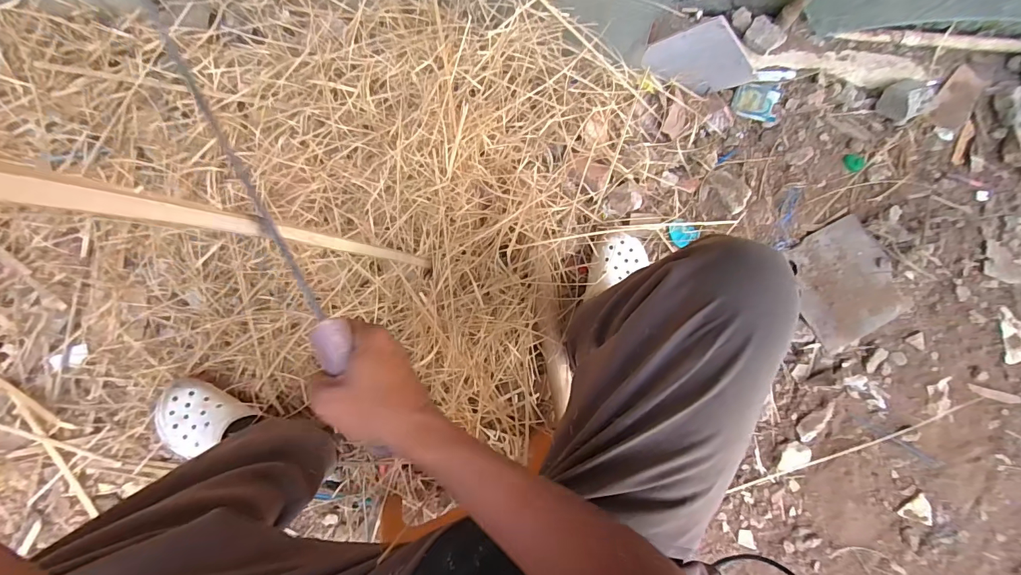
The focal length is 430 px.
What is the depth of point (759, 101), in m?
0.86
